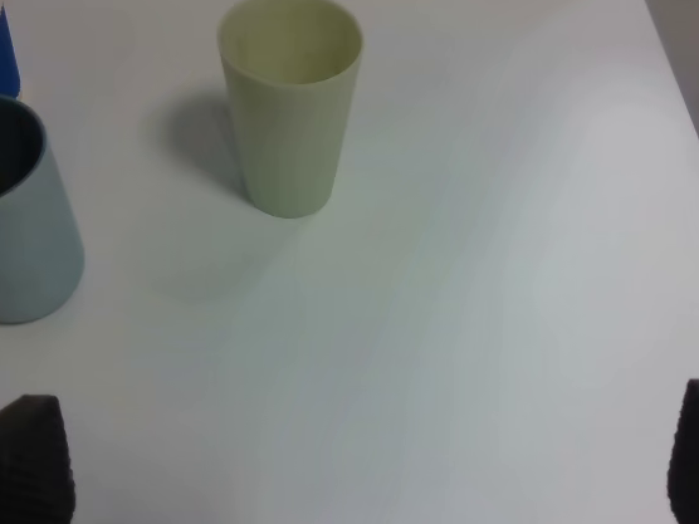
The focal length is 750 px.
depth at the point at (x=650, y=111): 52.7 cm
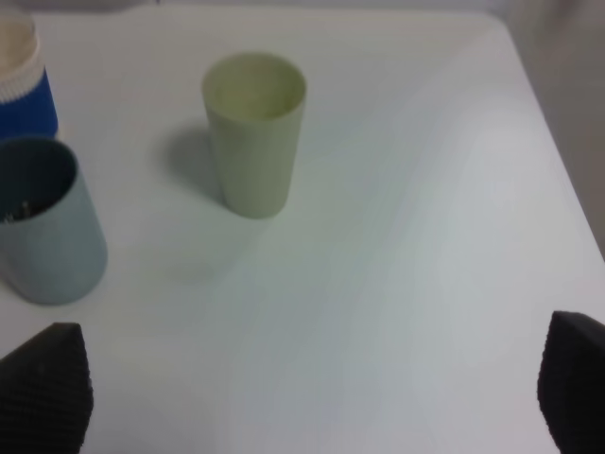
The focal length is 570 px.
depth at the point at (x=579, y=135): 78.5 cm
